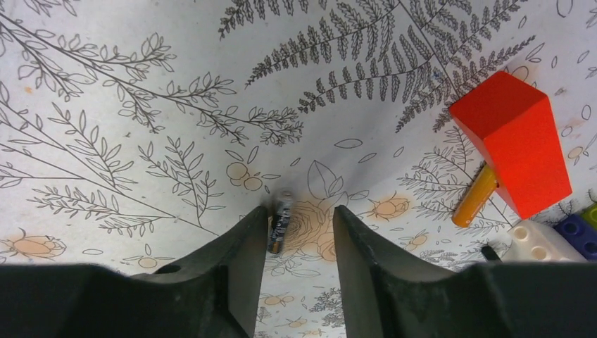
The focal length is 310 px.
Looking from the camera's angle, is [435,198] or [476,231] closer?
[435,198]

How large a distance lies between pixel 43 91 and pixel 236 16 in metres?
0.066

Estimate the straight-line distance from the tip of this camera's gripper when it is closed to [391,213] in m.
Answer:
0.055

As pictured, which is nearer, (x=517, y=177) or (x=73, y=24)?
(x=73, y=24)

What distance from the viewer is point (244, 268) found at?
91mm

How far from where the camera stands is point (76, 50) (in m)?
0.090

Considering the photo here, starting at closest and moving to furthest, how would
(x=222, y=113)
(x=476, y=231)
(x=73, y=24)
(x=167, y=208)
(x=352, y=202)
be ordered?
(x=73, y=24) → (x=222, y=113) → (x=167, y=208) → (x=352, y=202) → (x=476, y=231)

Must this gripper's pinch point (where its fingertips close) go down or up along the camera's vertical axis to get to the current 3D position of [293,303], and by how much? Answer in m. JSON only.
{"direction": "down", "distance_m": 0.075}

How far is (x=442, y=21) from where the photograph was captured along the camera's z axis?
0.344 feet

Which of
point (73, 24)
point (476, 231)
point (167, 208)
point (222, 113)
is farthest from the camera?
point (476, 231)

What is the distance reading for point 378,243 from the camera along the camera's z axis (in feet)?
0.305

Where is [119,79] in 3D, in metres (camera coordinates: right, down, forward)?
(-0.059, -0.030, 0.097)

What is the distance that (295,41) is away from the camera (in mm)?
100

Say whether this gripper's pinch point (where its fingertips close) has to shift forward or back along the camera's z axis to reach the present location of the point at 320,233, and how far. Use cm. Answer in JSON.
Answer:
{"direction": "forward", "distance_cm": 2.1}

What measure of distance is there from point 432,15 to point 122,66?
0.339 feet

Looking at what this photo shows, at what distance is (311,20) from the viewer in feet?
0.317

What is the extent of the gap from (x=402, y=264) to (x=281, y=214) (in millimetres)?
84

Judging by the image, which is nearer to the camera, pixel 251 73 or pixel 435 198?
pixel 251 73

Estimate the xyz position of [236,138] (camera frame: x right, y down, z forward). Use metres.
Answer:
(-0.026, -0.013, 0.120)

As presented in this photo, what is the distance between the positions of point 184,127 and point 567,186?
17.3cm

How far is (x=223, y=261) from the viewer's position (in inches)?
3.06

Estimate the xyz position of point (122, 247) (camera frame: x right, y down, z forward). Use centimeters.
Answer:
(-8.8, 3.7, 14.8)

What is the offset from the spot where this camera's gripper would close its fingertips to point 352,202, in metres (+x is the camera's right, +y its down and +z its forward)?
(0.027, -0.003, 0.009)

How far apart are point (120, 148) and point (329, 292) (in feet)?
0.545

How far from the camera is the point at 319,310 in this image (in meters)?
0.233

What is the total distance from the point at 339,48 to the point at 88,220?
0.418 ft

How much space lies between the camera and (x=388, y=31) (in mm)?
104
